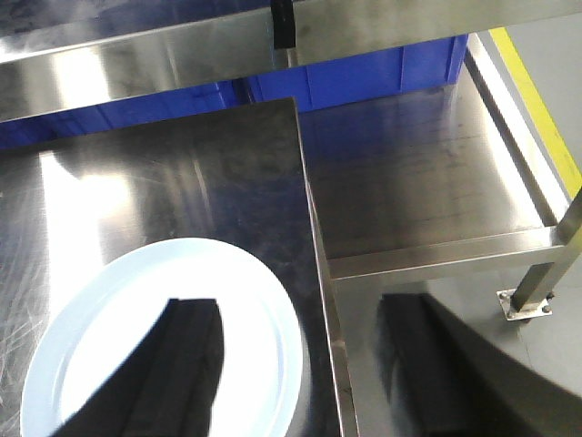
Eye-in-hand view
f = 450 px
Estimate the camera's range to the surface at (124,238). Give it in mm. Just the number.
380
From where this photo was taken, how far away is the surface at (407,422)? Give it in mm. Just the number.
84
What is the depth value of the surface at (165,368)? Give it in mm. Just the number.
87
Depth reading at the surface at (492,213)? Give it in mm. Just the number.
799
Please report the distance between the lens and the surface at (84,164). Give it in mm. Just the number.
440
